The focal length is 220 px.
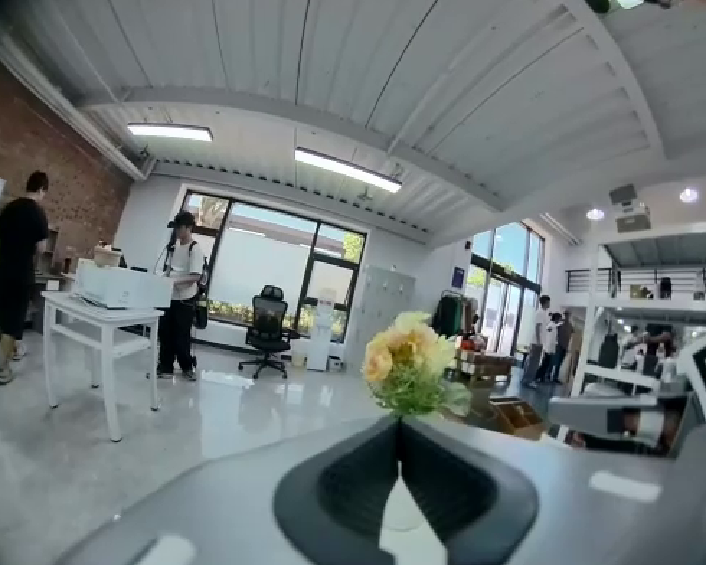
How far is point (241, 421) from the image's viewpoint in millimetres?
1553

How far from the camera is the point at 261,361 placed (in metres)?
2.74

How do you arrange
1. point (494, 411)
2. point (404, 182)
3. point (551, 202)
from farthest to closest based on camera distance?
point (404, 182) > point (551, 202) > point (494, 411)

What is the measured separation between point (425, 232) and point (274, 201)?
2849 mm

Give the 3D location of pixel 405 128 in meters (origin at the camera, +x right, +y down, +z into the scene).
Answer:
(0.396, -1.319, 1.644)

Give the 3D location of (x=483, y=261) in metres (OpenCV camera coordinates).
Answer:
(2.991, -0.550, 4.492)

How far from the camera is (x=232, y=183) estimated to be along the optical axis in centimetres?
345.1

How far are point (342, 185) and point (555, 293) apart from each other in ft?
19.01

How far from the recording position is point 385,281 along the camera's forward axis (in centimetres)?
351.7

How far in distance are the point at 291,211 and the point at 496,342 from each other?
5.34m

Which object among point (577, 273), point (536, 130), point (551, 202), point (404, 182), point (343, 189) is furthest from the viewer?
point (577, 273)

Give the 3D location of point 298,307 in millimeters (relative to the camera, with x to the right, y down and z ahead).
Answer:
(-970, 439, 3884)

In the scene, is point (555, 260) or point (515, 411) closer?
point (515, 411)

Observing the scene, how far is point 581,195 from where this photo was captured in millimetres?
1430

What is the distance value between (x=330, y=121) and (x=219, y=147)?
1.90 m

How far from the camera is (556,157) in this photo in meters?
1.40

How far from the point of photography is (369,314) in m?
3.43

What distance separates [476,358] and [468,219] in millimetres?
2128

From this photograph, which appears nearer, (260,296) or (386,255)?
(260,296)

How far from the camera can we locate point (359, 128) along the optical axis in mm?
1997

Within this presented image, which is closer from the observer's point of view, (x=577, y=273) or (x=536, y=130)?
(x=536, y=130)

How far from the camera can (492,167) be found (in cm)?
195.7

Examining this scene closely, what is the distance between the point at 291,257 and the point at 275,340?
1.59m
